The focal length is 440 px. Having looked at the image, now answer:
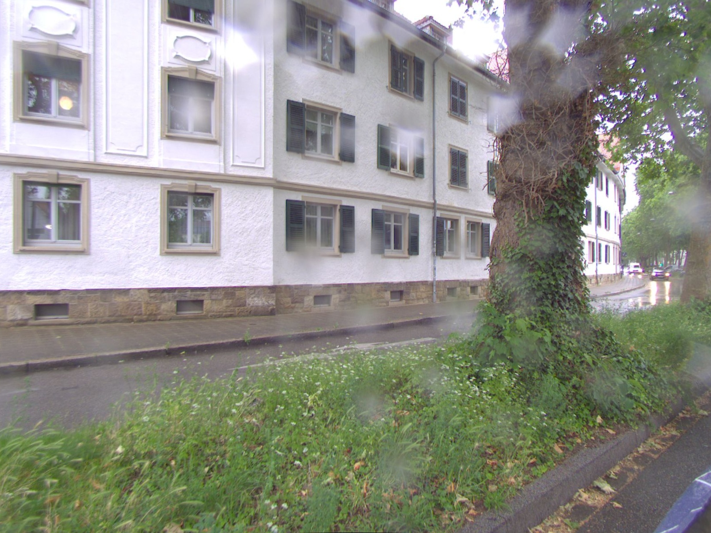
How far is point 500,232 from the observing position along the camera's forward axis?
16.6 feet

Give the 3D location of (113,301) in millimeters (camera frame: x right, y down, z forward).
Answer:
(-6100, 838, 11100)

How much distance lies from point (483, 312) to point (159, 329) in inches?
315

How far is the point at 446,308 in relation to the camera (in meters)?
15.1

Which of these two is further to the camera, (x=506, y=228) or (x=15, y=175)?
(x=15, y=175)

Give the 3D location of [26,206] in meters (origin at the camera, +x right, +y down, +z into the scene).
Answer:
(-7.92, -1.39, 10.60)

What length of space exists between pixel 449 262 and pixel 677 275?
61.7 m

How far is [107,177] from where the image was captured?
36.3 ft

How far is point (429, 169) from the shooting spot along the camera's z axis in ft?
57.5

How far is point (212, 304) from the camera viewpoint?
12.1 metres

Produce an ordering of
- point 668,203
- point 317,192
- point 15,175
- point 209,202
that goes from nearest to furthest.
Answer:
1. point 15,175
2. point 209,202
3. point 317,192
4. point 668,203

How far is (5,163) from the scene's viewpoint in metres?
10.2

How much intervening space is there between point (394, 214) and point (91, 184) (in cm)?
1014

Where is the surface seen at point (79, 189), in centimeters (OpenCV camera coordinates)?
(-691, -185, 1102)

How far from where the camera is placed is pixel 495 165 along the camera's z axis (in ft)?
16.7

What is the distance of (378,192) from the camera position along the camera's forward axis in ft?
50.8

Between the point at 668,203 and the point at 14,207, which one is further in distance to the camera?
the point at 668,203

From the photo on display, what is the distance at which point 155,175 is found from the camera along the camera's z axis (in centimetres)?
1148

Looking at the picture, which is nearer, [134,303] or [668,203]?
[134,303]

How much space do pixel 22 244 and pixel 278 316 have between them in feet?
20.7

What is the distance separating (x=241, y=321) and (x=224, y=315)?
89cm

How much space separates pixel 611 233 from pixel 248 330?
39585 mm

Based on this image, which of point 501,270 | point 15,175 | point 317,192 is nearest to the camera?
point 501,270
